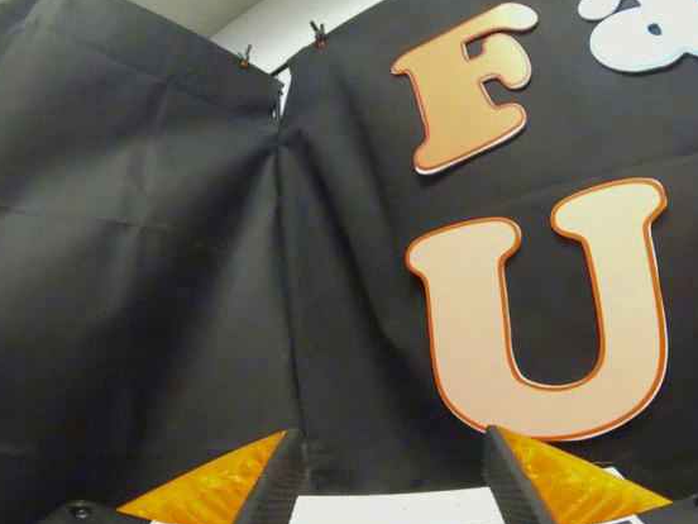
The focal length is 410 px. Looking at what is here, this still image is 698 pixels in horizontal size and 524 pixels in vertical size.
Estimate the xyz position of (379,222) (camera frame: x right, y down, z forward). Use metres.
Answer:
(0.050, -0.074, 0.658)

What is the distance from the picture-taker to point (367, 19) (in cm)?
80.3

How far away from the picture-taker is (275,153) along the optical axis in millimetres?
894

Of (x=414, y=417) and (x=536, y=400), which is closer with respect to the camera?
(x=536, y=400)

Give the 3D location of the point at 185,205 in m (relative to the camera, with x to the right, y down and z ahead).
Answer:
(-0.290, -0.109, 0.665)

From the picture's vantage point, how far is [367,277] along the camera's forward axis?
66.0 cm

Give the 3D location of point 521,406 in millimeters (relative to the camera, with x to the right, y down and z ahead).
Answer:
(195, 193, 410)

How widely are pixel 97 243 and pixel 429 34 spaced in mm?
703

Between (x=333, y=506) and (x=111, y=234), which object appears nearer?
(x=333, y=506)

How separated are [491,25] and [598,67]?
9.08 inches

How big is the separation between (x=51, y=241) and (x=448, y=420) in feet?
2.052

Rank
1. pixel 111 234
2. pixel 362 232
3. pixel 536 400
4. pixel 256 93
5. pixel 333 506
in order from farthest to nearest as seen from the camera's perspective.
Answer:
pixel 256 93
pixel 362 232
pixel 111 234
pixel 536 400
pixel 333 506

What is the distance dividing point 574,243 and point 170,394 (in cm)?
59.3

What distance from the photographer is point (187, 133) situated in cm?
73.7

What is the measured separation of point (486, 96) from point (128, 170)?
0.593 metres

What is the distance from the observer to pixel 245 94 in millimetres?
912

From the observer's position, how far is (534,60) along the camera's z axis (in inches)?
18.44

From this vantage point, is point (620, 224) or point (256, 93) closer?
point (620, 224)

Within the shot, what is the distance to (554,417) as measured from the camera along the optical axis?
378mm

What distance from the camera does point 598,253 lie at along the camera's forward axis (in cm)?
37.1

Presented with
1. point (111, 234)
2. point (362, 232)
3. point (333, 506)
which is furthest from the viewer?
point (362, 232)

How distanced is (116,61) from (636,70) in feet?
2.985

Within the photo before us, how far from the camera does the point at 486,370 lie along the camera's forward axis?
0.453 m
